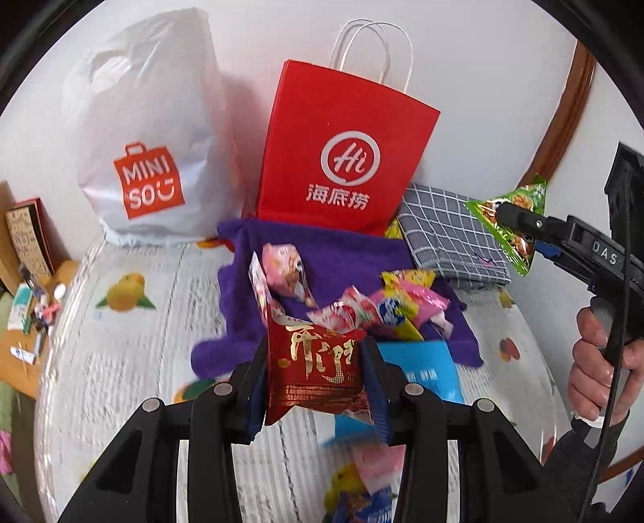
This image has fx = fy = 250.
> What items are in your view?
Shopping bags, snack packets, purple cloth, checked cloth, black grippers, a hand
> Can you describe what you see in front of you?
I see a table with a fruit-print cover holding two shopping bags, a purple cloth, a checked cloth and colorful snack packets, with a red packet at my gripper and a person's hand holding another black gripper with a green packet at the right.
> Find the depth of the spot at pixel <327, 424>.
That's 8.6 inches.
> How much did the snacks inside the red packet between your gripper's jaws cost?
I can't tell the price from this picture.
